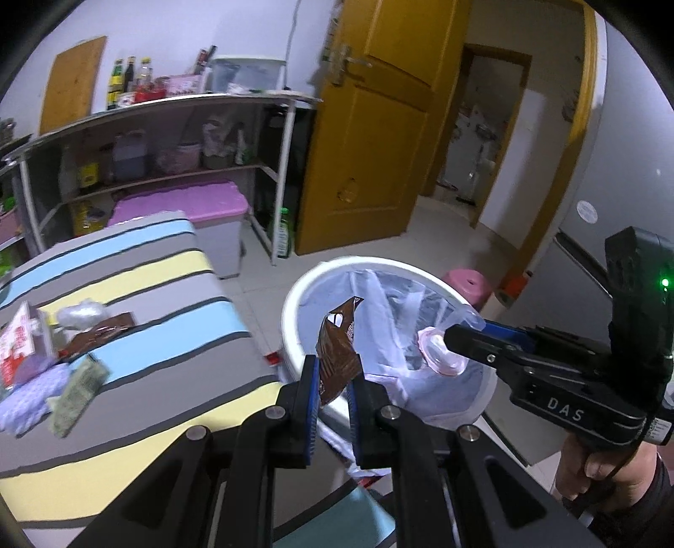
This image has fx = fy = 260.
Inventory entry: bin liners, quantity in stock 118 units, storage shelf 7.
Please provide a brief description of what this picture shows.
A gripper holds a brown wrapper near a lined white bin, beside a cloth-covered table with small items of litter, in a room with shelving and an open wooden door.

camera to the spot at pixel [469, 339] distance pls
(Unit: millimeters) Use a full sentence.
The distance from the camera to the spot at pixel [469, 339] comes out to 141 mm.

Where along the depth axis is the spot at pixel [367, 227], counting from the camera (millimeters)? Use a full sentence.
The spot at pixel [367, 227] is at a depth of 1406 mm.

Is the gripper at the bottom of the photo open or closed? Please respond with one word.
Closed

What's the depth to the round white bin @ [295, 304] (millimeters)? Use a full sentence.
Along the camera's viewing axis, the round white bin @ [295, 304] is 255 mm out.

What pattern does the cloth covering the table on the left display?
Multicoloured stripes

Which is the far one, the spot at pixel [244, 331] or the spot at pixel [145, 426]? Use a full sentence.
Looking at the spot at pixel [244, 331] and the spot at pixel [145, 426], the one further back is the spot at pixel [244, 331].

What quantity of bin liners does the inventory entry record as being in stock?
The inventory entry records 118 units of bin liners in stock.

